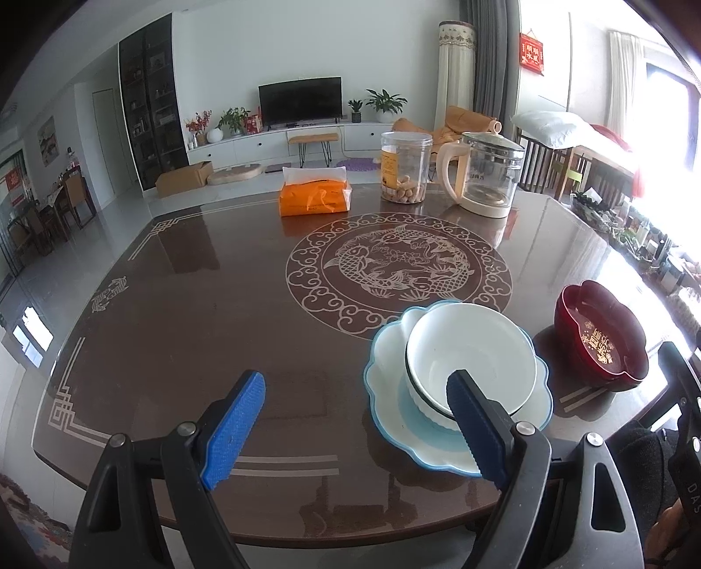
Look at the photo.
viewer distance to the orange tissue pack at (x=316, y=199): 51.4 cm.
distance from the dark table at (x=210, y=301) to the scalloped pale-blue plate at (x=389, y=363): 27.6 cm.
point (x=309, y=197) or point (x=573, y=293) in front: Point (x=573, y=293).
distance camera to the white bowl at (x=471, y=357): 22.6 cm.
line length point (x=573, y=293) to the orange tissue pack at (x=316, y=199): 48.7 cm.
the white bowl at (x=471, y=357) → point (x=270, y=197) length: 59.1 cm.
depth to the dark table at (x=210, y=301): 35.4 cm.
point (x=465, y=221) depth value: 51.9 cm.
